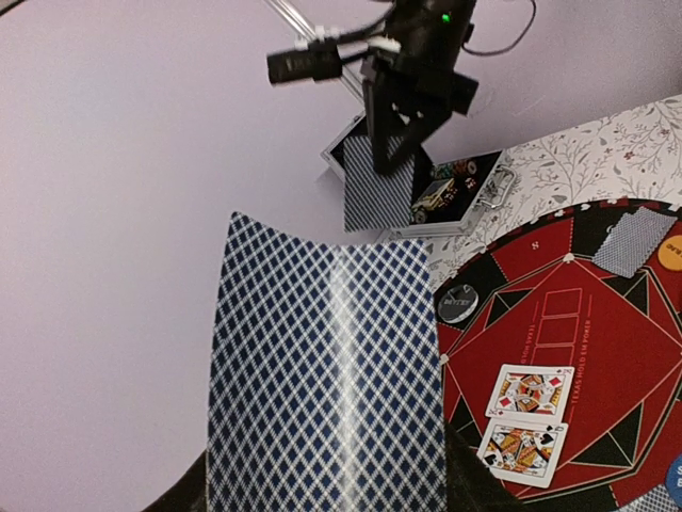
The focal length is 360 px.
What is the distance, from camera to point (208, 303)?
613 millimetres

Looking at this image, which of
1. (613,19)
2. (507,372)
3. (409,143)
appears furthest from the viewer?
(613,19)

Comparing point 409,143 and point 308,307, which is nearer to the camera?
point 308,307

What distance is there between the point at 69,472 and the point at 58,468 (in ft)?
0.072

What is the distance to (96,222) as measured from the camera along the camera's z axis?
518 millimetres

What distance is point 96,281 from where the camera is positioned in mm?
508

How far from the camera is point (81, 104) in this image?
508 mm

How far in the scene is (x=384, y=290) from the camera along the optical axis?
0.100 meters

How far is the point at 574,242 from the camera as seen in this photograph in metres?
0.395

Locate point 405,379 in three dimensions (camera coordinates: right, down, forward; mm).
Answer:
(16, 31, 84)

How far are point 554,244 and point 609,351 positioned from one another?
7.22 inches

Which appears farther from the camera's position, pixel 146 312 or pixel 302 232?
pixel 302 232

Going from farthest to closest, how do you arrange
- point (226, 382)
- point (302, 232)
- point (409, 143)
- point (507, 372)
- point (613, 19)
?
point (302, 232), point (613, 19), point (507, 372), point (409, 143), point (226, 382)

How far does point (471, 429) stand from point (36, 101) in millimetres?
825

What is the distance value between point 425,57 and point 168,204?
516 mm

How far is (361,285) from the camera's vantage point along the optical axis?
101 mm

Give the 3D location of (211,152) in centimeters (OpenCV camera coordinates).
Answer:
(-24.0, -18.8, 64.6)

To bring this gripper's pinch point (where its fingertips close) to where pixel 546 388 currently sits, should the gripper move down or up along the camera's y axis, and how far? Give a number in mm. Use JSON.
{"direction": "down", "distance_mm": 81}

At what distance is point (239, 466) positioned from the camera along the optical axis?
68mm

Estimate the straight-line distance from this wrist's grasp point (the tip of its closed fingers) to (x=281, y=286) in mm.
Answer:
45

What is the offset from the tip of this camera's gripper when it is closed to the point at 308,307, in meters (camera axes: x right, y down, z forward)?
(-0.008, -0.037, 0.002)

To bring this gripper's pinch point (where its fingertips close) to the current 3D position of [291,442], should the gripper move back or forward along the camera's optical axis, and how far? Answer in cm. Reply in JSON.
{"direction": "back", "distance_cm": 1.9}

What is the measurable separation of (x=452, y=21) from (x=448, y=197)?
502mm

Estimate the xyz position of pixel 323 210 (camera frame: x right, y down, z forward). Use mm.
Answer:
(-31, -86, 769)

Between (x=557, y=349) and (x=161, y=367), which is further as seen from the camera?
(x=161, y=367)

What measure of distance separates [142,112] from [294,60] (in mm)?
494

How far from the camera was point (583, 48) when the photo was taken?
0.479 metres
